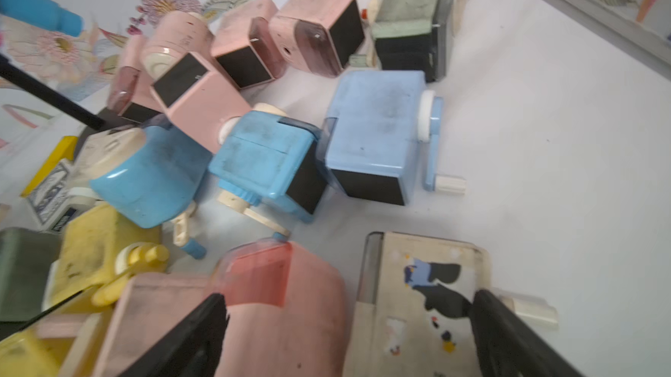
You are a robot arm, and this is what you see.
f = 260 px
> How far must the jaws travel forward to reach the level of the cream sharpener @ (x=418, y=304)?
2 cm from the fingertips.
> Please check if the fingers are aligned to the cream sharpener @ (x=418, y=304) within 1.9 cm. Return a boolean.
false
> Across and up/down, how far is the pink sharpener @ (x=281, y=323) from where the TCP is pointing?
The move is 3 cm to the left and 2 cm down.
